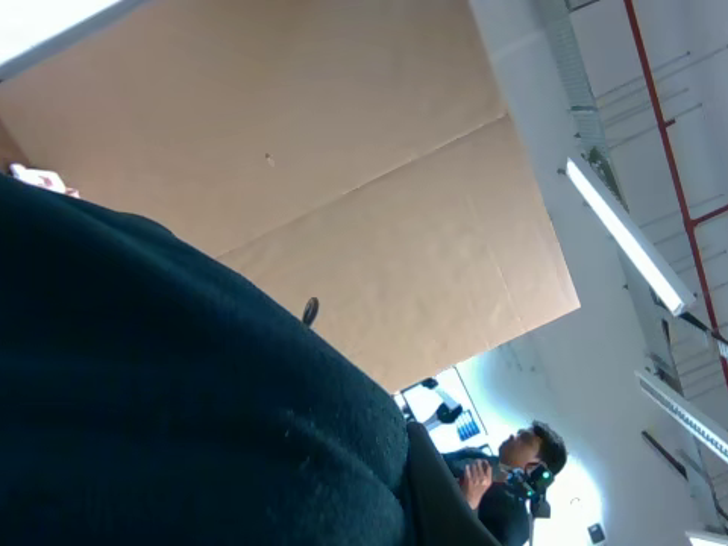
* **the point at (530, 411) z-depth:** 3.800 meters.
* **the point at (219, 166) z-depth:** 0.846 meters.
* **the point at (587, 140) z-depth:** 3.222 meters.
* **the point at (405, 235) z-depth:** 0.906 meters.
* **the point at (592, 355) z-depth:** 3.691 meters.
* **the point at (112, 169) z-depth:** 0.835 meters.
